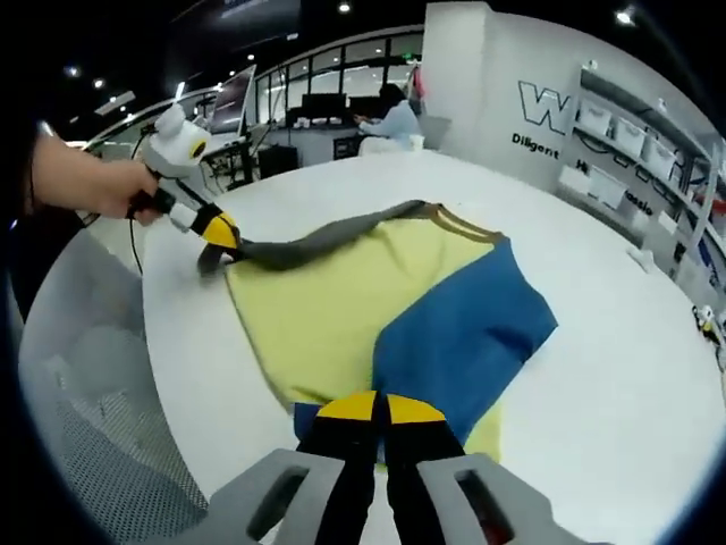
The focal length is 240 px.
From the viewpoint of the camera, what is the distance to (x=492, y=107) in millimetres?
1775

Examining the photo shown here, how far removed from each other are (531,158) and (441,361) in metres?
2.646

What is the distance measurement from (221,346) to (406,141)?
2137 mm

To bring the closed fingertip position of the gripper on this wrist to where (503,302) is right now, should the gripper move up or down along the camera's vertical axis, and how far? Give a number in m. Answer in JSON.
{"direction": "up", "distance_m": 0.036}

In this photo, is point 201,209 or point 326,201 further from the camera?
point 326,201

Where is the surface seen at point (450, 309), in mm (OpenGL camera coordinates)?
(70, -23, -216)

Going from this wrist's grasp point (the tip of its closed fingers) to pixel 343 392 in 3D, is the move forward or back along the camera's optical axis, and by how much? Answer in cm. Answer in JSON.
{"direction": "forward", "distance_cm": 4.6}

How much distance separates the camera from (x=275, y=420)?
0.494 ft

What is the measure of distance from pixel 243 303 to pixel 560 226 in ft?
2.322

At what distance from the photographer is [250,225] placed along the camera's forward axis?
0.373 m

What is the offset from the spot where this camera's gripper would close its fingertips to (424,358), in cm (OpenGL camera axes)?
(2.6, -0.1, -4.8)

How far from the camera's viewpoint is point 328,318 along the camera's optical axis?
23.2 centimetres

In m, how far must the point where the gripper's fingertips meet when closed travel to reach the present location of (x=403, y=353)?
0.053

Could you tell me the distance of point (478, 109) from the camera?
5.895 feet

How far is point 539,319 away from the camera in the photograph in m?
0.198

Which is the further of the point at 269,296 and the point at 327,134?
the point at 327,134

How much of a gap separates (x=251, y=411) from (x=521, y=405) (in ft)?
0.744

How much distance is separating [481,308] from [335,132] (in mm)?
2204

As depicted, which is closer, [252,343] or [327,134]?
[252,343]

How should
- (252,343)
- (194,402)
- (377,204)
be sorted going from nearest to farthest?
(194,402)
(252,343)
(377,204)

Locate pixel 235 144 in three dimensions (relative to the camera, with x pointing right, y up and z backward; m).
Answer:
(-0.406, 0.403, -0.518)

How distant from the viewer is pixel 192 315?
0.217 metres

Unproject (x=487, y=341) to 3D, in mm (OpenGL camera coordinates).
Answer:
(102, -52, -201)

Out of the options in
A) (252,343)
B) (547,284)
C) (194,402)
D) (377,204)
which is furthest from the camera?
(377,204)

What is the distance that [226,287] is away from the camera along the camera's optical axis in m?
0.255

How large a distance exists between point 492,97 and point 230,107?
2483 mm

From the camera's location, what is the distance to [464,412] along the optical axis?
150 millimetres
